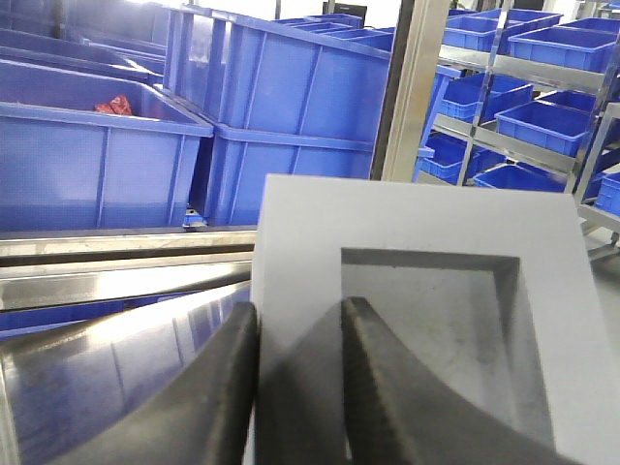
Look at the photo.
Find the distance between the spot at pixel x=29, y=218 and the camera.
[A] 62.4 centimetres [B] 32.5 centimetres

[A] 62.4 centimetres

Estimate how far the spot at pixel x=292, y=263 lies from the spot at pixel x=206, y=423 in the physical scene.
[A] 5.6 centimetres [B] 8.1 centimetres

[A] 5.6 centimetres

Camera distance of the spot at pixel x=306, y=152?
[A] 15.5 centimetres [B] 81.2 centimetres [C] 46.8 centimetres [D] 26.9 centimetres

[B] 81.2 centimetres

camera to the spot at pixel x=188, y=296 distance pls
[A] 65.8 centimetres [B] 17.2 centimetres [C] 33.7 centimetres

[A] 65.8 centimetres

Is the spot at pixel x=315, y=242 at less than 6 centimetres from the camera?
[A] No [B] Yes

[A] No

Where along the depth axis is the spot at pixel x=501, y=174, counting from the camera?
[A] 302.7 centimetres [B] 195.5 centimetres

[A] 302.7 centimetres

